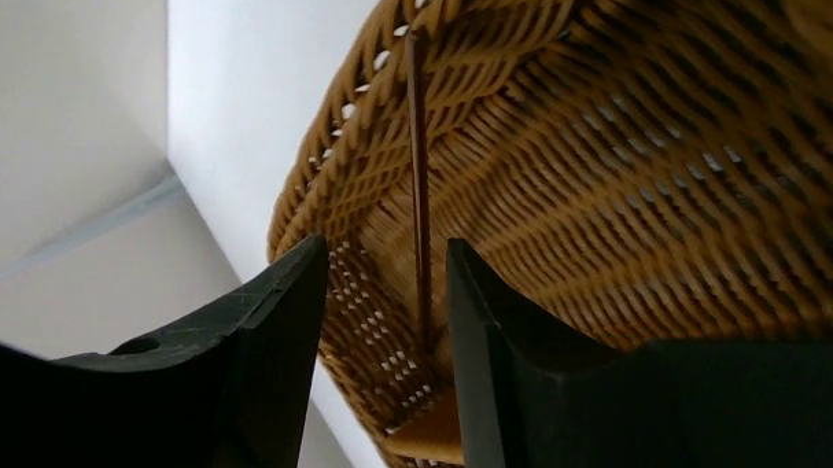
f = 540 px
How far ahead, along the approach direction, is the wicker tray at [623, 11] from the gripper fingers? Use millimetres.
Roughly 35 millimetres.
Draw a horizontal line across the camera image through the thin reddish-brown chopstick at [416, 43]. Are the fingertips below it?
Yes.
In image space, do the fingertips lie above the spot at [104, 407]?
Yes.
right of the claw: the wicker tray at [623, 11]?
Yes.
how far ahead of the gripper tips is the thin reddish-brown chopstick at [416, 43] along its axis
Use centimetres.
Roughly 2 centimetres.
